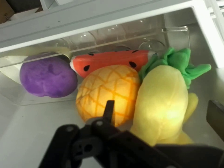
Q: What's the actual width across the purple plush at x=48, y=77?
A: approximately 0.081 meters
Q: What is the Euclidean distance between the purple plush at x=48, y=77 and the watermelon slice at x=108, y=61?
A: approximately 0.091 meters
